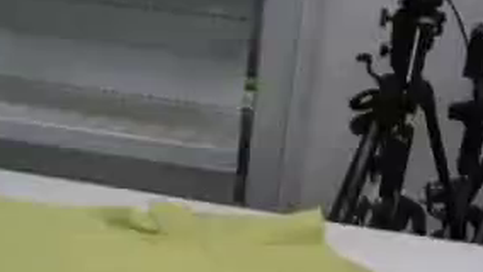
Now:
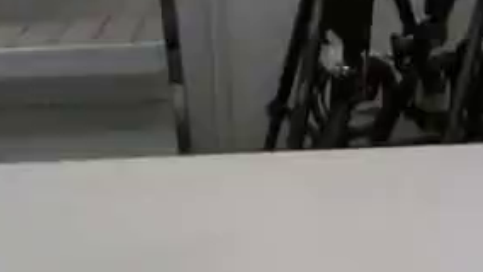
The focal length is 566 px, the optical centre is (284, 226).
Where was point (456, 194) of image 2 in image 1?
[395, 260]
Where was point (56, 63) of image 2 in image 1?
[153, 151]
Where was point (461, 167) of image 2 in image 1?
[408, 248]
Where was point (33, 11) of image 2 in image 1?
[146, 114]
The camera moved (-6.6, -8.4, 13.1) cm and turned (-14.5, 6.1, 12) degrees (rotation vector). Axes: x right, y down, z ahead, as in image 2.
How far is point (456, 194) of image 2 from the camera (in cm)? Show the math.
Same point in image 1: (395, 260)
Lens distortion: small
Corrected for the turn = (395, 260) rotated by (14.5, -6.1, -12) degrees = (325, 99)
Shift in x = 325 − 456 = -131 px
Pixels from centre = 325 − 284 = 41 px
Depth = (focal length × move right − pixels from centre × move ahead) / shift = (566 × (-6.6) − 41 × 13.1) / (-131) = (-3735.6 − 537.1) / (-131) = -4272.7 / (-131) = 32.6 cm
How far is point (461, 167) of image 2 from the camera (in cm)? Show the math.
Same point in image 1: (408, 248)
Lens distortion: small
Corrected for the turn = (408, 248) rotated by (14.5, -6.1, -12) degrees = (335, 84)
Shift in x = 335 − 461 = -126 px
Pixels from centre = 335 − 284 = 51 px
Depth = (focal length × move right − pixels from centre × move ahead) / shift = (566 × (-6.6) − 51 × 13.1) / (-126) = (-3735.6 − 668.1) / (-126) = -4403.7 / (-126) = 34.9 cm
